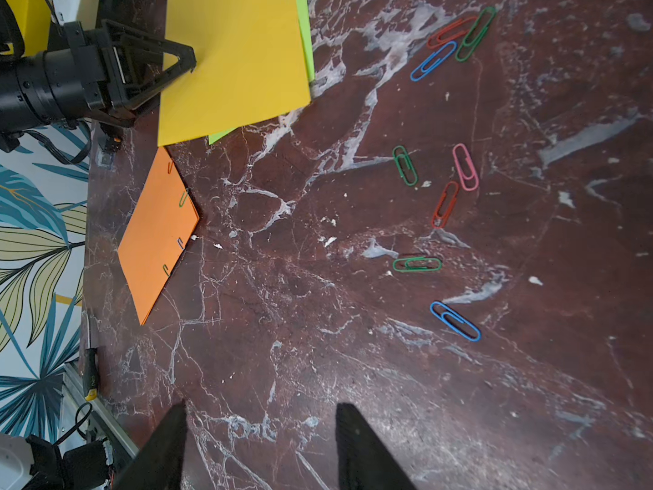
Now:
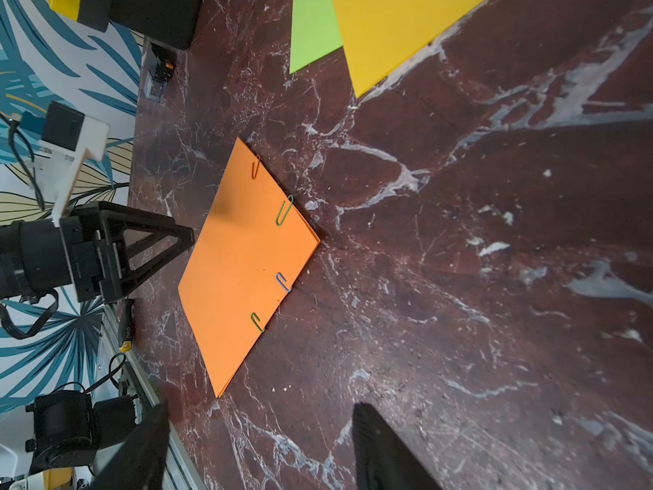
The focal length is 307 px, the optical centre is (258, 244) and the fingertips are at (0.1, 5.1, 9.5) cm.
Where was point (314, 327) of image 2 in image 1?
[244, 321]
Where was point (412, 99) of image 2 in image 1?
[281, 159]
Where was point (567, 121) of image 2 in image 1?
[348, 167]
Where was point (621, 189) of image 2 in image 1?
[373, 199]
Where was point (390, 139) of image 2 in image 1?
[272, 183]
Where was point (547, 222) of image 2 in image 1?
[349, 221]
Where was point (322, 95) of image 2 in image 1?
[231, 158]
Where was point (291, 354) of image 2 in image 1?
[231, 348]
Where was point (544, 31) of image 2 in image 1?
[333, 121]
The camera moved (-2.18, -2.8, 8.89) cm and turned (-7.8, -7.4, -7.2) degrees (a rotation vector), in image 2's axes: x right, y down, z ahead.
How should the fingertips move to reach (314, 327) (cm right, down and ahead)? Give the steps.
In image 1: (244, 321)
Lens distortion: small
Corrected for the turn = (244, 321) rotated by (7.8, 7.4, 7.2) degrees = (277, 278)
Shift in y = 278 - 327 = -49 px
Pixels from centre = 278 - 244 = 34 px
Depth = (focal length · move down - pixels from centre · move ahead) / shift = (307 · (-2.8) - 34 · 8.89) / (-49) = (-859.6 - 302.26) / (-49) = -1161.86 / (-49) = 23.7 cm
Right of the camera ≈ 4.3 cm
Down from the camera ≈ 5.9 cm
From the fingertips = (right, down, depth) - fingertips = (4.3, 5.9, 23.7) - (0.1, 5.1, 9.5) = (4.2, 0.8, 14.2) cm
Is that point where the fingertips would close? no
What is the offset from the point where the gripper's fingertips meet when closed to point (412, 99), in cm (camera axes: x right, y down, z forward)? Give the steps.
In image 1: (281, 159)
Lens distortion: small
Corrected for the turn = (281, 159) rotated by (7.8, 7.4, 7.2) degrees = (338, 116)
Shift in x = 338 - 412 = -74 px
Pixels from centre = 338 - 258 = 80 px
Depth = (focal length · move right - pixels from centre · move ahead) / shift = (307 · (-2.18) - 80 · 8.89) / (-74) = (-669.26 - 711.2) / (-74) = -1380.46 / (-74) = 18.7 cm
Right of the camera ≈ 9.5 cm
Down from the camera ≈ -8.2 cm
From the fingertips = (right, down, depth) - fingertips = (9.5, -8.2, 18.7) - (0.1, 5.1, 9.5) = (9.4, -13.3, 9.2) cm
Is that point where the fingertips would close? no
